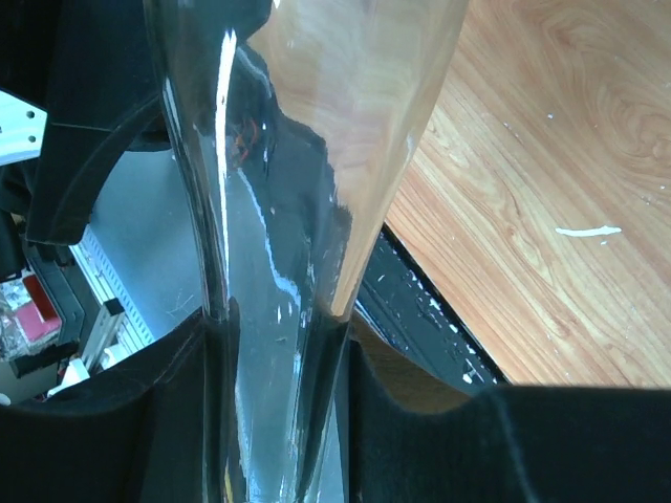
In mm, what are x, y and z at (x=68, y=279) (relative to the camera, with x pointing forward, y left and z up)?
(3152, 1967, -205)

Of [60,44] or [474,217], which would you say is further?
[474,217]

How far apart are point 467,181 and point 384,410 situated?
282 mm

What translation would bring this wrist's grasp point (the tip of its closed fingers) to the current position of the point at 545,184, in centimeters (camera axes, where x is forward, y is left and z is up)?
(14.6, -15.0, 6.1)

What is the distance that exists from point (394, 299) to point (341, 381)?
11.01 inches

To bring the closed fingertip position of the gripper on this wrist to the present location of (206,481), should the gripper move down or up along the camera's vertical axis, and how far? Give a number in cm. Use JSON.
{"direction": "down", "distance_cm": 3.9}

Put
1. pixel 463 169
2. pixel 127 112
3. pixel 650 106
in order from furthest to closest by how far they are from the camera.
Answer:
pixel 463 169, pixel 650 106, pixel 127 112

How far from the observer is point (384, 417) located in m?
0.064

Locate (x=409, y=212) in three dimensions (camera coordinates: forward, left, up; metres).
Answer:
(0.359, -0.057, 0.031)

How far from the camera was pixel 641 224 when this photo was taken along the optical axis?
270 millimetres

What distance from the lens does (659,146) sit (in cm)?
25.5

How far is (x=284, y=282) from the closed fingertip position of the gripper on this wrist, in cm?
3.9

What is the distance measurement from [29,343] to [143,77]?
364.2cm

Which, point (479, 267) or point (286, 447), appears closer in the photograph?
point (286, 447)

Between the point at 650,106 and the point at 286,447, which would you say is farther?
the point at 650,106

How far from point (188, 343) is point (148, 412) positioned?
0.032m

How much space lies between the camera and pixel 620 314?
28.9 centimetres

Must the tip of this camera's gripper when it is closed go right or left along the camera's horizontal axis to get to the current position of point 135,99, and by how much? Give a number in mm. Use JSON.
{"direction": "left", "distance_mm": 51}

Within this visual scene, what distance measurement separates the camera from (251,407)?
0.115 meters

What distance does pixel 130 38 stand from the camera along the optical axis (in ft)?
0.493

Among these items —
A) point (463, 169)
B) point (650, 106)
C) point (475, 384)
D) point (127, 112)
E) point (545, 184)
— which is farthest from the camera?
point (475, 384)

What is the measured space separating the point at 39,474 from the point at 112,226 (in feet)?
2.427

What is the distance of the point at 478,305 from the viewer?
13.60 inches

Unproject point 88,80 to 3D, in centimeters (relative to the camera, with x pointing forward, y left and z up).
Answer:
(15.2, 8.8, 6.1)

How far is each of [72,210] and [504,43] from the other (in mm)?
263

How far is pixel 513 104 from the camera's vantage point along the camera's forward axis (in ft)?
0.959

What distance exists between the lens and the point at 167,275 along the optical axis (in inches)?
24.75
